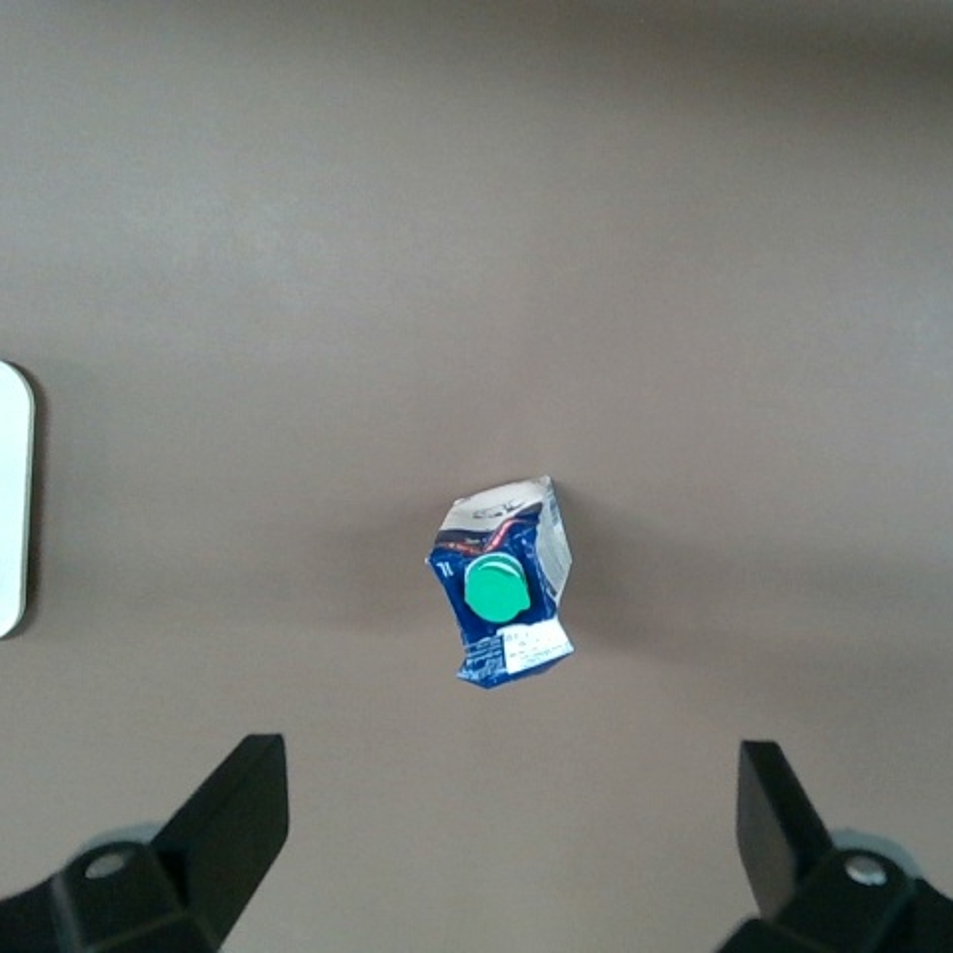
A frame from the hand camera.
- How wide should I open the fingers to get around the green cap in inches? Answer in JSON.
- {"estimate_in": 1.3}
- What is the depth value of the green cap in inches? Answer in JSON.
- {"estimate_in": 15.3}
